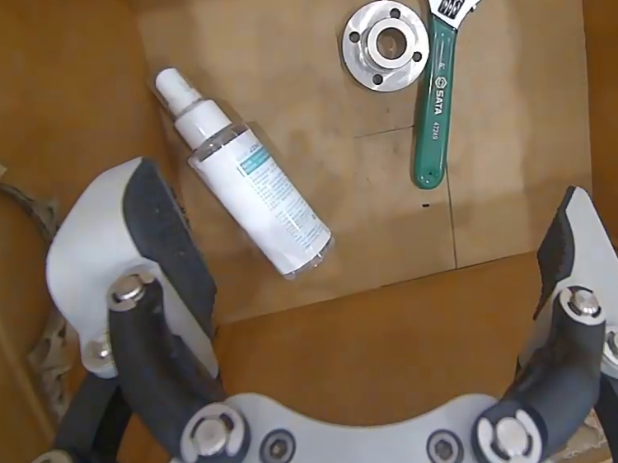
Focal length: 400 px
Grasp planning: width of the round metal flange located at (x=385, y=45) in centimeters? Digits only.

5.1

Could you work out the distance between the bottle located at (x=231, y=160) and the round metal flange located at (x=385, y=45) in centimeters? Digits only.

10.9

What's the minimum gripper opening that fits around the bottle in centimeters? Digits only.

3.4

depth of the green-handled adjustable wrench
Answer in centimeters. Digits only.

22.5

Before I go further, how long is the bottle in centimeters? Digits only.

13.1

